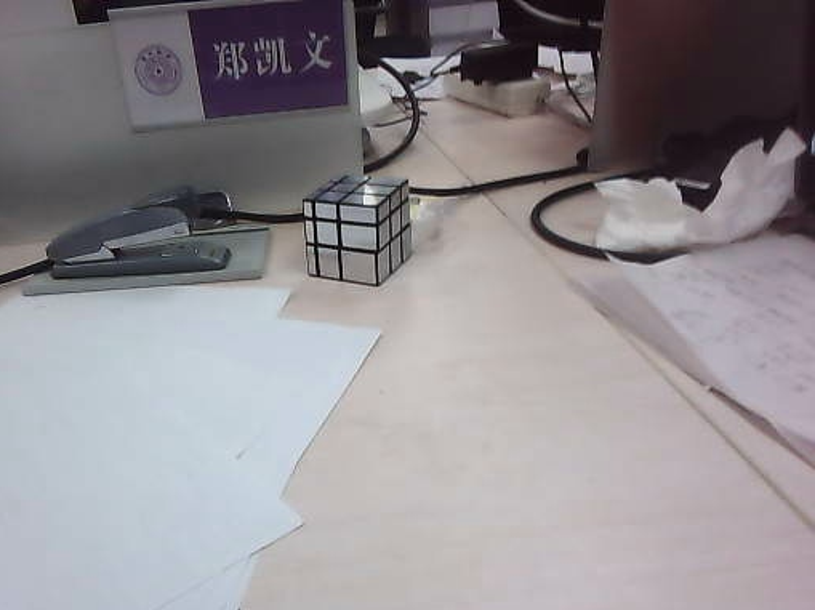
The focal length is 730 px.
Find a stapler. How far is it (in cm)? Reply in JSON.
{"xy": [159, 236], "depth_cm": 54.2}
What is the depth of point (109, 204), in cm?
63.5
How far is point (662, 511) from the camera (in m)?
0.303
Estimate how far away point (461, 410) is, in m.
0.374
